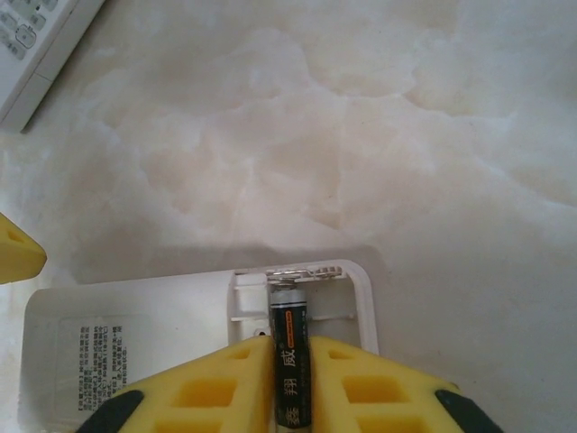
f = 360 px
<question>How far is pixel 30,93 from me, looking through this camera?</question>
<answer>16.7 cm.</answer>
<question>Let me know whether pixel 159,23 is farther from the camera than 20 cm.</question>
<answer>No.</answer>
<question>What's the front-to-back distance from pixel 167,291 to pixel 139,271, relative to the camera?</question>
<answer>2.7 cm.</answer>
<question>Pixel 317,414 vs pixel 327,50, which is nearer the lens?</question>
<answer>Pixel 317,414.</answer>
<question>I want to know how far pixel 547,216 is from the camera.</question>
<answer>8.6 cm.</answer>
